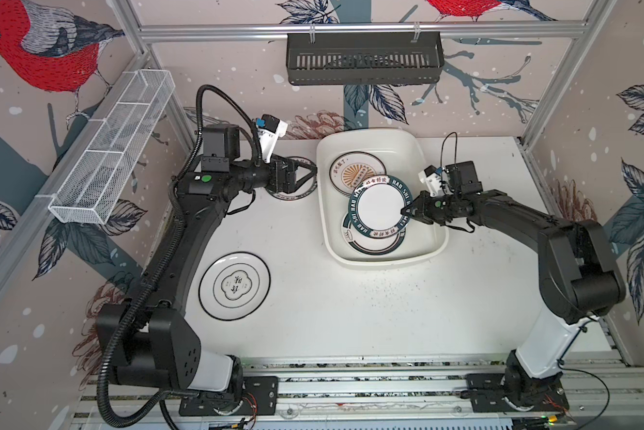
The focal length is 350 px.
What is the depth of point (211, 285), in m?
0.907
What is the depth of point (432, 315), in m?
0.861
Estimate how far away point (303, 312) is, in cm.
86.5
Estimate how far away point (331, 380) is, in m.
0.780
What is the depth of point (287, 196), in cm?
107.8
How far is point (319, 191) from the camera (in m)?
0.991
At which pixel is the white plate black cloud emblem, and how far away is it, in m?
(234, 285), 0.903 m
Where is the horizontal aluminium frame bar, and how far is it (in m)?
(580, 34), 0.939 m
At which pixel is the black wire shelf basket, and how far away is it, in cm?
(312, 58), 95.5 cm
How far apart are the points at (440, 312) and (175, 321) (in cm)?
64.9
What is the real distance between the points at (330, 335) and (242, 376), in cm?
22.0
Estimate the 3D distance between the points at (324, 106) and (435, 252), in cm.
59.7
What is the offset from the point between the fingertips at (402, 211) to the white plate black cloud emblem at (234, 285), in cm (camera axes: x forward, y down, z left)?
-3.9, 18.6, 43.7
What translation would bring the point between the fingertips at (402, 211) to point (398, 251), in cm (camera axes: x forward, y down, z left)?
0.7, 10.9, 0.9
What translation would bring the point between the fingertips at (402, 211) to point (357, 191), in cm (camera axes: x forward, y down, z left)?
5.4, -5.2, 11.7
